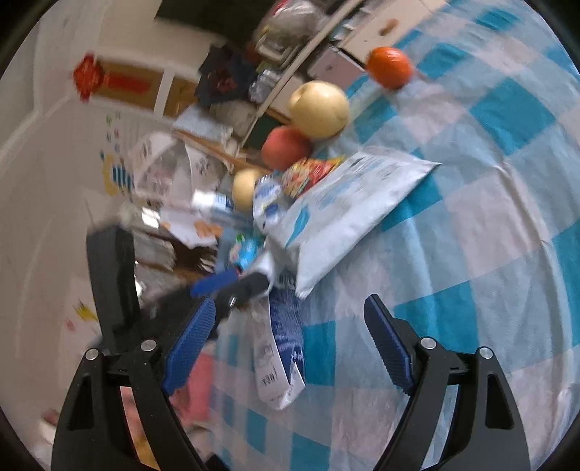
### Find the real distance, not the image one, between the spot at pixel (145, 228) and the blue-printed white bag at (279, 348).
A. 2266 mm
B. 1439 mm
B

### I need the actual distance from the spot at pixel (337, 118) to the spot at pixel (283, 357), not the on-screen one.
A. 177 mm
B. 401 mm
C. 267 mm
C

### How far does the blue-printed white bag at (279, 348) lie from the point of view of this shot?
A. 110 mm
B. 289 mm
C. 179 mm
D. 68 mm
C

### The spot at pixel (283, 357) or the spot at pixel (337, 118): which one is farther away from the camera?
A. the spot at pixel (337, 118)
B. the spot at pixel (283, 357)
A

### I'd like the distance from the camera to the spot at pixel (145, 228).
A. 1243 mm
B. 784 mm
A

